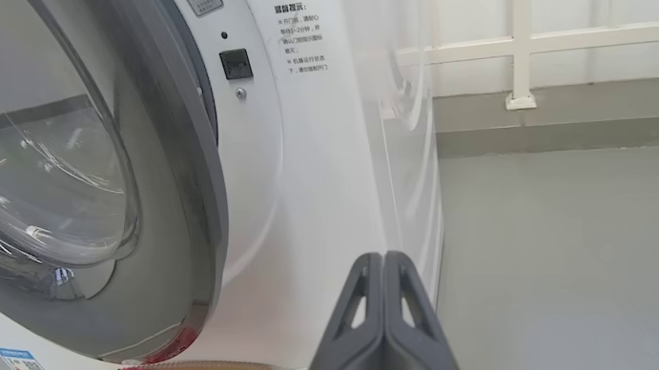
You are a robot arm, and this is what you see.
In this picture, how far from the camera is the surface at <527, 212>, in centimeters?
Roughly 83.7 centimeters

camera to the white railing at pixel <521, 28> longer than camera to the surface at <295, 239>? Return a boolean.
True

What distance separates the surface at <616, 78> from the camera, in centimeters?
Roughly 105.2 centimeters

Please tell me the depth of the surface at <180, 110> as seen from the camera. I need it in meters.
Roughly 0.246 meters

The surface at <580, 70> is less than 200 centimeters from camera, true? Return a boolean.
True

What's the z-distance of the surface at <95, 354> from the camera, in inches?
Roughly 16.9 inches

